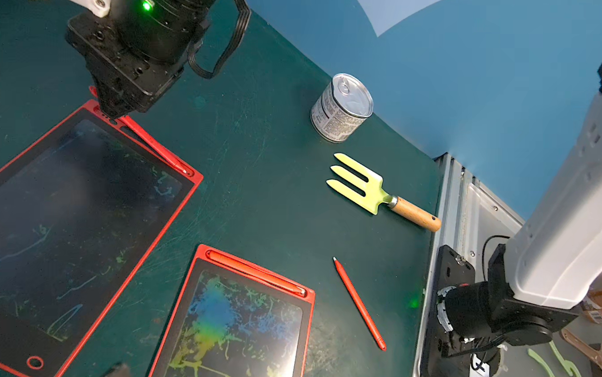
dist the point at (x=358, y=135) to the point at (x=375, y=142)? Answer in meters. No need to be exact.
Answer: 0.04
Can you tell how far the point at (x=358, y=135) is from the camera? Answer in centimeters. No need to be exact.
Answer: 50
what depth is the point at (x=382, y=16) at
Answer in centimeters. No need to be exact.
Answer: 50
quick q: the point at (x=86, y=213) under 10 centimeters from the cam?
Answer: no
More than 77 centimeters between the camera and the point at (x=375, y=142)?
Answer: no
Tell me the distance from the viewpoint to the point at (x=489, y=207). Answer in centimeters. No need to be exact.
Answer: 60
